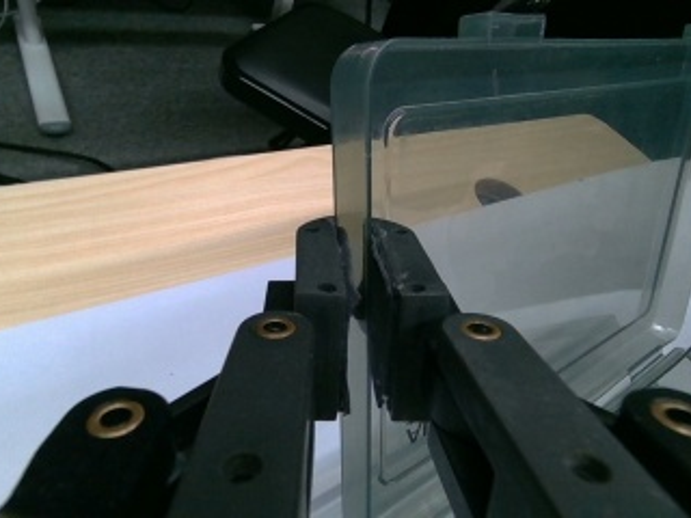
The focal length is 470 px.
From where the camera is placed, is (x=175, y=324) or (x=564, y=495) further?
(x=175, y=324)

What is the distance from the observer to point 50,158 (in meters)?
1.03

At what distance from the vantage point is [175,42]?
148.5cm

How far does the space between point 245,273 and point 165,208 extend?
7.3 centimetres

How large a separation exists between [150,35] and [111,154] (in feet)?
1.93

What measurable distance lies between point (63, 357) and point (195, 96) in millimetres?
1320

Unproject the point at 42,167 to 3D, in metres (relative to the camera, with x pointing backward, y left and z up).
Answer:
(-1.007, 0.678, 0.205)

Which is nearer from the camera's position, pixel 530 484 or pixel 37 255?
pixel 530 484

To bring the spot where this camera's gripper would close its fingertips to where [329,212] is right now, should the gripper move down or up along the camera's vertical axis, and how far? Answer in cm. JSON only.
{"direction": "up", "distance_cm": 3.2}

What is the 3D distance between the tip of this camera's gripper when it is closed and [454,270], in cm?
5.8

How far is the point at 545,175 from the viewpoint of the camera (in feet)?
0.57

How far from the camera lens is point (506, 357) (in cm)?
6.6

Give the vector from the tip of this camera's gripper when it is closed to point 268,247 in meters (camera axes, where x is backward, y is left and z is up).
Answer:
(-0.153, 0.048, 0.009)

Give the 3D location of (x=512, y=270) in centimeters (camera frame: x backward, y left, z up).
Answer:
(-17.7, -6.2, -0.4)

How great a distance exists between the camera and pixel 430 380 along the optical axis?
8.0 cm

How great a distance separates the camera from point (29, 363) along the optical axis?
0.17m

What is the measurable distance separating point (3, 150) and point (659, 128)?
3.992 ft

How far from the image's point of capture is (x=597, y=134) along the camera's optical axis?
0.18 metres

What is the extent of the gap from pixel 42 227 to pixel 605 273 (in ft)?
0.87

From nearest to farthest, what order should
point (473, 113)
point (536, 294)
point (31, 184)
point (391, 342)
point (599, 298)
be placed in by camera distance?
1. point (391, 342)
2. point (473, 113)
3. point (536, 294)
4. point (599, 298)
5. point (31, 184)

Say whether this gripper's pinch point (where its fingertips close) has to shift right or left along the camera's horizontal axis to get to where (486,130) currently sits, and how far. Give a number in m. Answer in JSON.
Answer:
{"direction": "right", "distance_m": 0.039}

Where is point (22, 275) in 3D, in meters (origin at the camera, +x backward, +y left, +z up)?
(-0.207, 0.149, -0.007)

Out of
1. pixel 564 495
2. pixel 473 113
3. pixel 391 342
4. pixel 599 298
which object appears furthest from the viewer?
pixel 599 298

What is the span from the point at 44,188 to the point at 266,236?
0.396ft

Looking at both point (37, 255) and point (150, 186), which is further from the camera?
point (150, 186)

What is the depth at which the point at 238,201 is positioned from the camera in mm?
279

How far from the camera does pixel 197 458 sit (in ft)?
0.17
